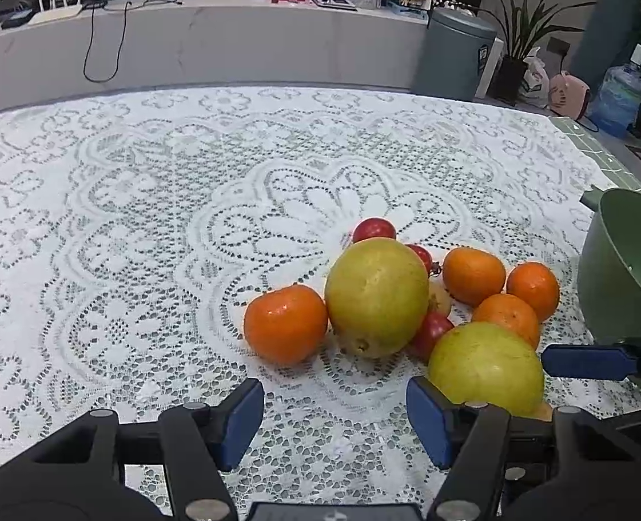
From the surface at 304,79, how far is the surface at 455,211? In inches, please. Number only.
53.0
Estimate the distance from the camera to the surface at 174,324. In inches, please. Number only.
9.7
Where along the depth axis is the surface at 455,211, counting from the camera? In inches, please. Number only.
14.8
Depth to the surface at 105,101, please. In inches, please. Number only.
17.5
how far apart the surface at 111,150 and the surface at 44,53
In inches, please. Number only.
49.5
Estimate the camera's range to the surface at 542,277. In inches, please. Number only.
10.7
